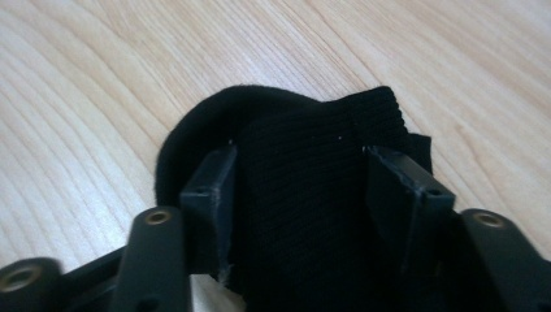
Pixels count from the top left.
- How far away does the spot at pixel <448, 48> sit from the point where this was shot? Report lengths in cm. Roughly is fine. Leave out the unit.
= 14
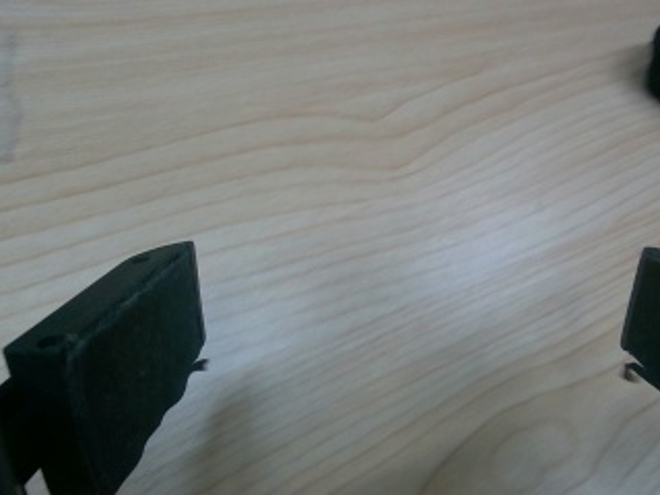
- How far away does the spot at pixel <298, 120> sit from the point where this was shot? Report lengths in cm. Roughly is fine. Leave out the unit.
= 16
